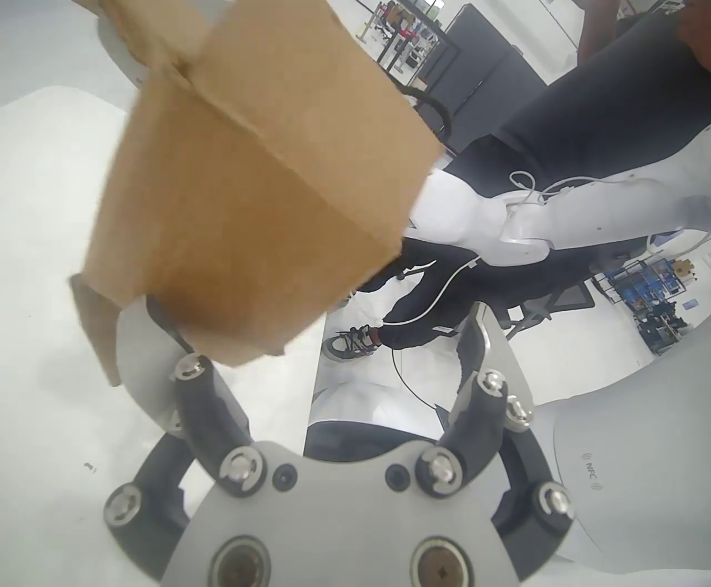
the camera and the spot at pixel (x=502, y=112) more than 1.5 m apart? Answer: yep
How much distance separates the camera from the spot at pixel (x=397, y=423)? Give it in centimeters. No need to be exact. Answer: From where the picture was taken, the spot at pixel (x=397, y=423) is about 83 cm away.
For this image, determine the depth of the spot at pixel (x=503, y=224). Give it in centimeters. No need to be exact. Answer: In this image, the depth of the spot at pixel (x=503, y=224) is roughly 41 cm.
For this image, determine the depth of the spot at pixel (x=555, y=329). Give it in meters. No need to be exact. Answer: In this image, the depth of the spot at pixel (x=555, y=329) is roughly 2.94 m.
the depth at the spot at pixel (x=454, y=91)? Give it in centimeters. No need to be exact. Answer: The distance from the camera to the spot at pixel (x=454, y=91) is 373 cm.
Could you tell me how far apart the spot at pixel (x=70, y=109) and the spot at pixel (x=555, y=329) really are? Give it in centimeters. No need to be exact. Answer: The spot at pixel (x=70, y=109) and the spot at pixel (x=555, y=329) sit about 389 cm from each other.
